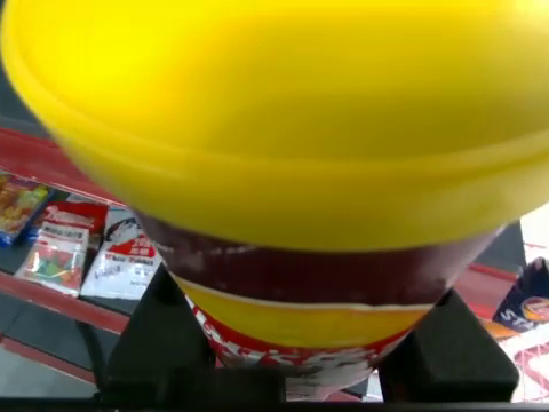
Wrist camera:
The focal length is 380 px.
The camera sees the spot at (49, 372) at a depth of 96.9 cm.
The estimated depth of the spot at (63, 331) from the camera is 98.3 cm.
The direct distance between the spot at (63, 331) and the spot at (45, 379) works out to 12.5 cm.
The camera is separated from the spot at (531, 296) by 42.5 cm.
